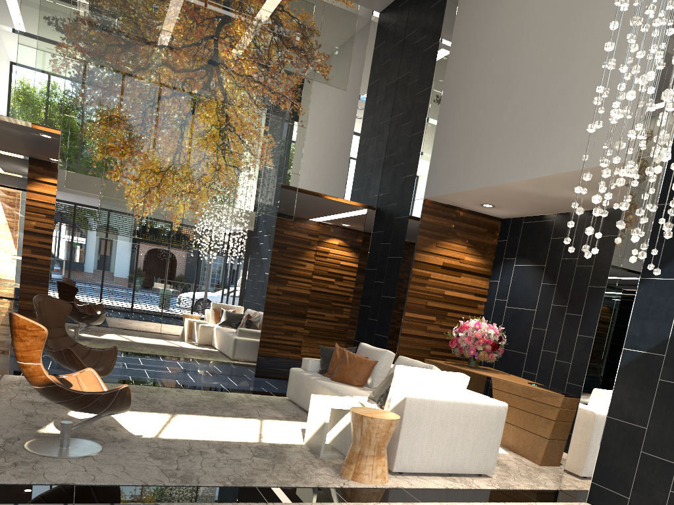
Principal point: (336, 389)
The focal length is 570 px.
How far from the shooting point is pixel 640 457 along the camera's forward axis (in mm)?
4294

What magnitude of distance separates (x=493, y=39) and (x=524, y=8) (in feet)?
1.59

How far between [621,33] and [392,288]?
3.92 m

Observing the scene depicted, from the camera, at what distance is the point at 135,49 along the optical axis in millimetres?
6189

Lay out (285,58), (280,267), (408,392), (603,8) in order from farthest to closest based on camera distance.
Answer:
(280,267), (285,58), (603,8), (408,392)

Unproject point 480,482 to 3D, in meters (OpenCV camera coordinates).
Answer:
(1.20, 0.79, 4.77)

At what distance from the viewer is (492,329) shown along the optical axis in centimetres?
721

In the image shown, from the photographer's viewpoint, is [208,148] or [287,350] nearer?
[208,148]

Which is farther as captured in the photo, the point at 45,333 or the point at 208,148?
the point at 208,148

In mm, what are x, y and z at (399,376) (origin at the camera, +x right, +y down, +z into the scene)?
(515, -102, 4701)

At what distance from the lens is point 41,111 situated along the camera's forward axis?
674 centimetres

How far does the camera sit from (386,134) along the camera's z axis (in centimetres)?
848

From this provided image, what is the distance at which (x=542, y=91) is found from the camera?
5.58 meters

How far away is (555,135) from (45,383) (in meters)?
4.91

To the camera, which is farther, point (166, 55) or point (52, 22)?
point (166, 55)

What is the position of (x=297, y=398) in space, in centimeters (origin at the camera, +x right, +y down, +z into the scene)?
(-47, 11, 671)

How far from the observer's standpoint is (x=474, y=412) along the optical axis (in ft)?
15.6

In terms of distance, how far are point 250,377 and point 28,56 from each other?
4554 mm

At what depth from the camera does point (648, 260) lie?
4.38 meters

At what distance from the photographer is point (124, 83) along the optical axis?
6216 mm

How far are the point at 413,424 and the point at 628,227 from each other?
7.70ft

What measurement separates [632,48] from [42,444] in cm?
424

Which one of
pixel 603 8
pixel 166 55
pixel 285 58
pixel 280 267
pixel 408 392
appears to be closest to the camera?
pixel 408 392
